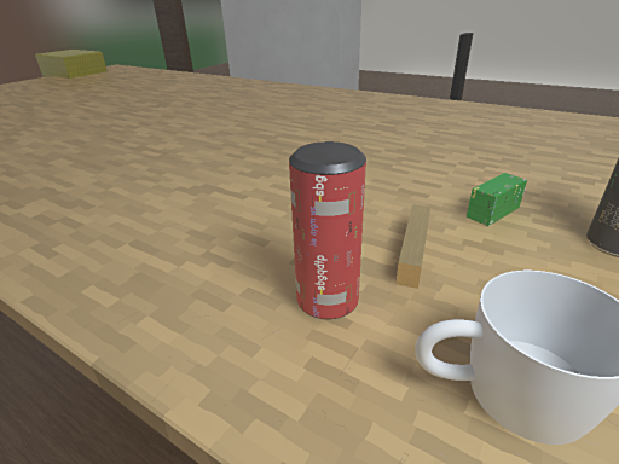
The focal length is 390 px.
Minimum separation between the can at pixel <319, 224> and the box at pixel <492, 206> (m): 0.188
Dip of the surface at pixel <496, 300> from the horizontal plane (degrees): 88
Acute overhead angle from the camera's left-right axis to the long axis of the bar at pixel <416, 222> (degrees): 71
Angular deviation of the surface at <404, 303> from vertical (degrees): 90
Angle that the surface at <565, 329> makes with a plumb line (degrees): 6
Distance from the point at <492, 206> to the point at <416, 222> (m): 0.093
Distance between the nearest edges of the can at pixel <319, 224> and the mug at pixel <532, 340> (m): 0.072
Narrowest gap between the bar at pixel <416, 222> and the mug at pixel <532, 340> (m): 0.075
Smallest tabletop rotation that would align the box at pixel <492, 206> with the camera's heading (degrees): 53
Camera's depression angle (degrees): 32
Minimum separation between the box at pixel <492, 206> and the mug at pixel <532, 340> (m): 0.172
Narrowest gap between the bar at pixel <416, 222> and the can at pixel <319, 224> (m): 0.039
